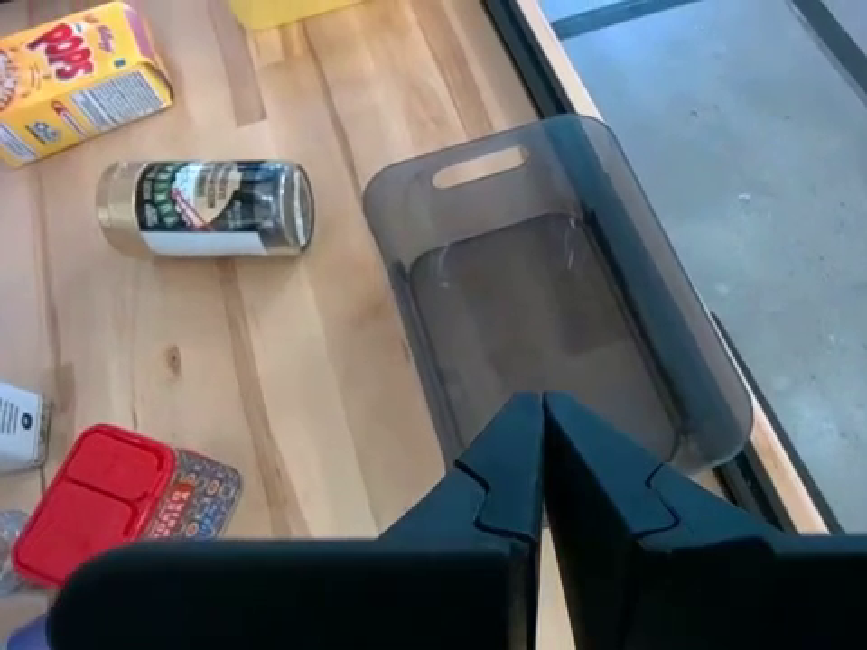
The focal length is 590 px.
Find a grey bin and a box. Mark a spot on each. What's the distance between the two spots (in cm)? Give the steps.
Grey bin: pixel (548, 300), depth ≈ 36.7 cm
Box: pixel (62, 80), depth ≈ 39.5 cm
Offset across the image ≈ 35.9 cm
Depth offset = 39.5 - 36.7 = 2.8 cm
Total distance = √(offset across the image² + depth offset²) = √(35.9² + 2.8²) = 36.0 cm
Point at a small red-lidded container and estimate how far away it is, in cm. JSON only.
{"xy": [134, 488], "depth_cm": 25.2}
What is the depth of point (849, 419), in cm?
118.3
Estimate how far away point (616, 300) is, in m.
0.365
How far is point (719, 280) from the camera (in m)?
1.307
